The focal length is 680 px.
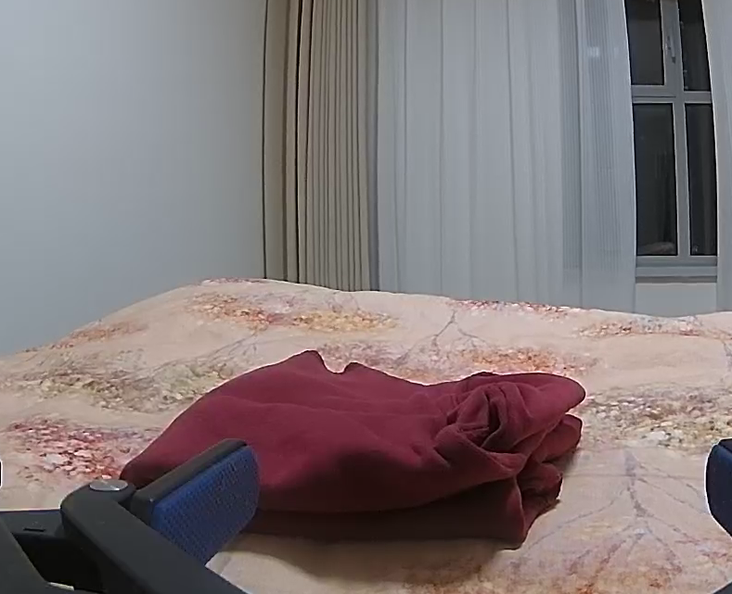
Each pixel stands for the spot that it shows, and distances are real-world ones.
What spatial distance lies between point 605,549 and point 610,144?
2.783m

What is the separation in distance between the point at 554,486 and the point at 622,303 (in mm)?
2643

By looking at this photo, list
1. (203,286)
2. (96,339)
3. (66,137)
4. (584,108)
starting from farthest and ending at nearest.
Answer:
(584,108) > (66,137) > (203,286) > (96,339)

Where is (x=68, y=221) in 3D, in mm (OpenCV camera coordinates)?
(-925, -221, 1998)

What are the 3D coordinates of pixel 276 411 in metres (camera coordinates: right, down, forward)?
(-0.048, 0.060, 0.360)

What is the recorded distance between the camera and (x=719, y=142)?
8.612 ft

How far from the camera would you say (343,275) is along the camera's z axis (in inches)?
124.25

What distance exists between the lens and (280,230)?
127.18 inches

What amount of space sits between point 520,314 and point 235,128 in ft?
7.511

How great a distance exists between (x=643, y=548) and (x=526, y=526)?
56 millimetres

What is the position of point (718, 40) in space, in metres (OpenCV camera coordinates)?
(1.496, -1.125, 2.587)

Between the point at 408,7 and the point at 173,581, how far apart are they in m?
3.254

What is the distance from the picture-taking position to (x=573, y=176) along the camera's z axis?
111.83 inches

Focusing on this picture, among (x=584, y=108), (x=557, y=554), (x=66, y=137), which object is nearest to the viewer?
(x=557, y=554)

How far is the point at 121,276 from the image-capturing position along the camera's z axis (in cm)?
224.5

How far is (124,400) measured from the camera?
1.864ft

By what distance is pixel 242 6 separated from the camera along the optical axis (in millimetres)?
2954

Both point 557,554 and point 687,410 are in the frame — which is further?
point 687,410

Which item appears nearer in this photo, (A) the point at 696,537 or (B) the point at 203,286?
(A) the point at 696,537

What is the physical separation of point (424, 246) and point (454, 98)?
676 millimetres

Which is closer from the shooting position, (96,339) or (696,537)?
(696,537)

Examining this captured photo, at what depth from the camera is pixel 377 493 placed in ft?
0.979

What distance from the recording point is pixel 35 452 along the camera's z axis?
41.0 cm
